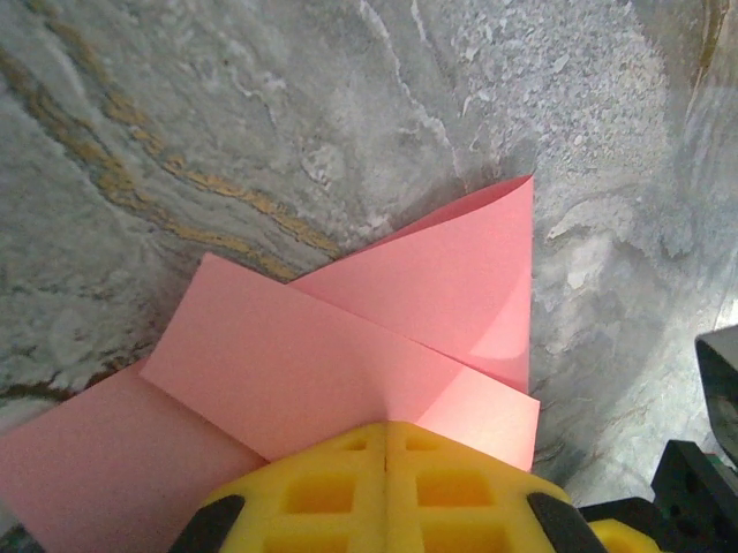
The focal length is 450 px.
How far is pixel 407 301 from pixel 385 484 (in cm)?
3.1

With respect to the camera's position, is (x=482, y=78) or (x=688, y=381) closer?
(x=482, y=78)

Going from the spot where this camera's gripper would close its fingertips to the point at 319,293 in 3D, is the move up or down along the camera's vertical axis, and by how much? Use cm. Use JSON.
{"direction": "up", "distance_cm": 3.3}

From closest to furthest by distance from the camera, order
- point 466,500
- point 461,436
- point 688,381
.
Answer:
point 466,500
point 461,436
point 688,381

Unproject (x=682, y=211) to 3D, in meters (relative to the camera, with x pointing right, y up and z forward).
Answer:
(0.118, 0.025, 0.172)

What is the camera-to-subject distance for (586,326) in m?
0.145

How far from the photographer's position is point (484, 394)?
0.107m

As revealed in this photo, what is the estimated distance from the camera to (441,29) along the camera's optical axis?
74mm

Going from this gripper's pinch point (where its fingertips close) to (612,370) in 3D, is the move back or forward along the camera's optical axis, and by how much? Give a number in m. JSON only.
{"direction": "forward", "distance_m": 0.079}

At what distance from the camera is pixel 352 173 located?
0.232ft

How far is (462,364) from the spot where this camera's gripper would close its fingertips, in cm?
2.5

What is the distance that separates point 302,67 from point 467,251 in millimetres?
46

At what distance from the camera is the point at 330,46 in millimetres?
63

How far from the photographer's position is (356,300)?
75 millimetres

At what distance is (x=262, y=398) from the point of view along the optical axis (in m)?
0.067

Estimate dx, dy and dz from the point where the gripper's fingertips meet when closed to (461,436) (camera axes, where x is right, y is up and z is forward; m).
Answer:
(0.019, -0.003, 0.014)

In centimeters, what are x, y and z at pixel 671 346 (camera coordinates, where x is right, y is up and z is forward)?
(14.3, -3.3, 21.5)

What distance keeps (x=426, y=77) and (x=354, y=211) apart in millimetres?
25

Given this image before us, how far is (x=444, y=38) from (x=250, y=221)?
4.5 centimetres

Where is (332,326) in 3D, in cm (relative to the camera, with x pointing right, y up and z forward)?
(-0.7, -0.8, 7.2)

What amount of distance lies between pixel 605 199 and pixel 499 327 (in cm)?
5.6

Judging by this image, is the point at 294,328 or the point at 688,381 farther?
the point at 688,381

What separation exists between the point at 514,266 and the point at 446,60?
0.047 meters

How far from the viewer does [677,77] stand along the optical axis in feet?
0.446

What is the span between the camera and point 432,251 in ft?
0.273

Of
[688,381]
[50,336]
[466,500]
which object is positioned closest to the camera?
[50,336]
